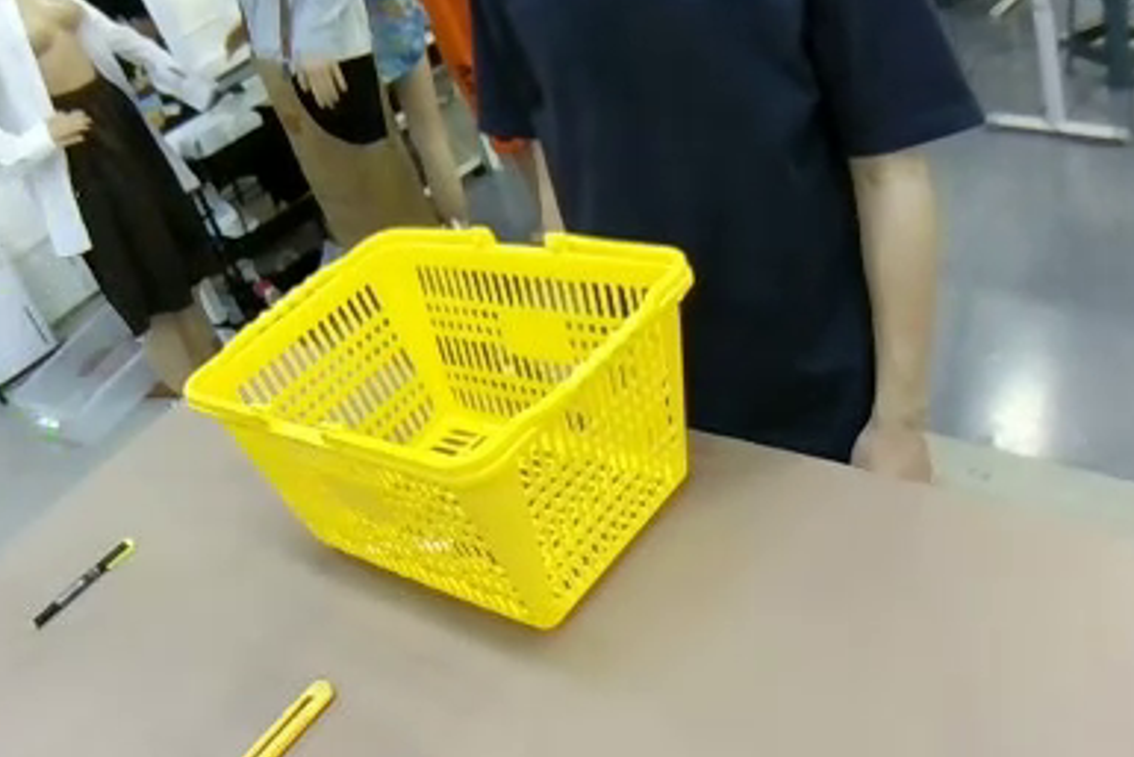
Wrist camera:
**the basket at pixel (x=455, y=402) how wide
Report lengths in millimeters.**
378 mm

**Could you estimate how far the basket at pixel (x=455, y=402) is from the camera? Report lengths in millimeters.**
997 mm

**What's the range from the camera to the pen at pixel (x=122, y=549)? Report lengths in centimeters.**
104.4 cm

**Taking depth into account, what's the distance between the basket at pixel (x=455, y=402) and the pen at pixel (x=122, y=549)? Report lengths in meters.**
0.377 m

